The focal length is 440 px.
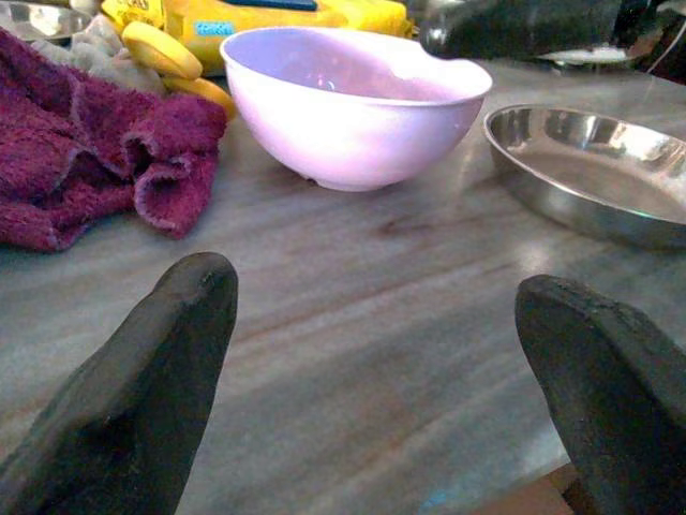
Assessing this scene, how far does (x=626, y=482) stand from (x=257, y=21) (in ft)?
1.17

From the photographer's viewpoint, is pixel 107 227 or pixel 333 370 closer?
pixel 333 370

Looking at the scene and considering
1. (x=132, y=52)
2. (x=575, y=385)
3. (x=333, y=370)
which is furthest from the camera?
(x=132, y=52)

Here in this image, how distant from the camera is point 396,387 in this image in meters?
0.14

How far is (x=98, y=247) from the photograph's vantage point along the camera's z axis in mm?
179

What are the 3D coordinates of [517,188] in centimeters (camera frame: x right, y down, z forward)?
(9.6, -3.8, 24.4)

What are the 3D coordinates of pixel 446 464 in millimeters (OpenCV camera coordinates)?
(29, 60, 125)

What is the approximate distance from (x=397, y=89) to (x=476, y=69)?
2.22 inches

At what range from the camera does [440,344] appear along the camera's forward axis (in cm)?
16.0

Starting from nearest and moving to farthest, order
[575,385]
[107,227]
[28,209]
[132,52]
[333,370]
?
[575,385] → [333,370] → [28,209] → [107,227] → [132,52]

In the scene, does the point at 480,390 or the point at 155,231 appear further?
the point at 155,231

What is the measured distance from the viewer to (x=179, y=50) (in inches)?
9.19

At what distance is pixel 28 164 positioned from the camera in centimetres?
16.9

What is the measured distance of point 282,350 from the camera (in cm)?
14.9

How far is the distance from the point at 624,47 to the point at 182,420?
0.558 ft

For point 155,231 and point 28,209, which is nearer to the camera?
point 28,209

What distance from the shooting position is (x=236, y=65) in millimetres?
191

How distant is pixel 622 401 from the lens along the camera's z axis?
0.214 ft

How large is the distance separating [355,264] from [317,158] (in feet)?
0.17

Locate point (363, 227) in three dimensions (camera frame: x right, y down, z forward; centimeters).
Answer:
(0.9, -1.3, 21.2)

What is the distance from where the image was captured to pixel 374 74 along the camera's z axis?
0.28 metres

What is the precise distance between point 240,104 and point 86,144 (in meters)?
0.07

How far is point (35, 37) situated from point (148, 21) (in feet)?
0.38
